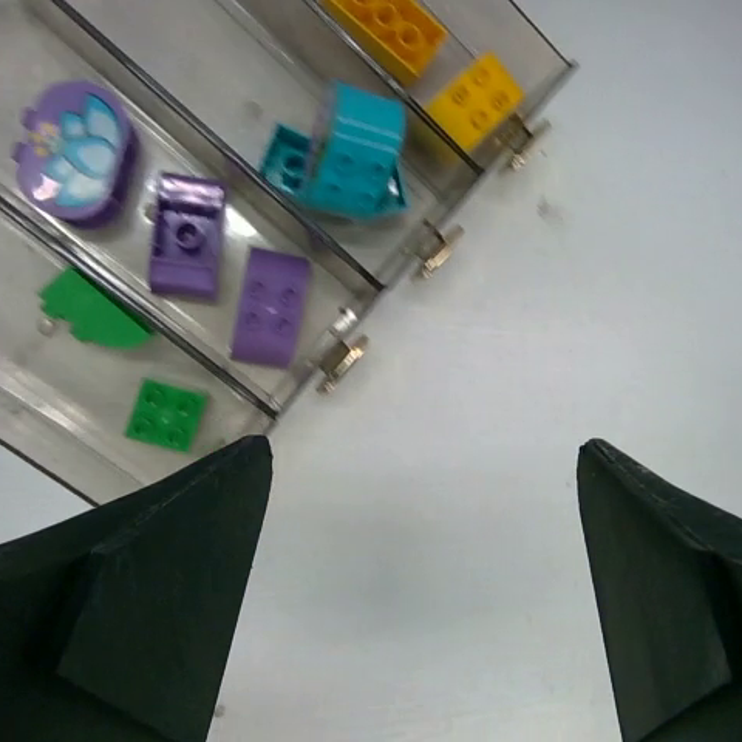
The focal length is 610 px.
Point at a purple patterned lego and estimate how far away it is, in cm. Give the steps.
Pixel: (279, 279)
Edge pixels: (259, 363), (282, 254)
Span in pixels = √((282 - 259)² + (363 - 254)²) = 111 px
Physical span ≈ 5.8 cm
Depth = focal length × physical span / span in pixels = 610 × 5.8 / 111 = 31.9 cm
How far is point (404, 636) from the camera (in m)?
0.369
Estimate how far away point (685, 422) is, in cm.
42.2
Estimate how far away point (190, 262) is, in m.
0.298
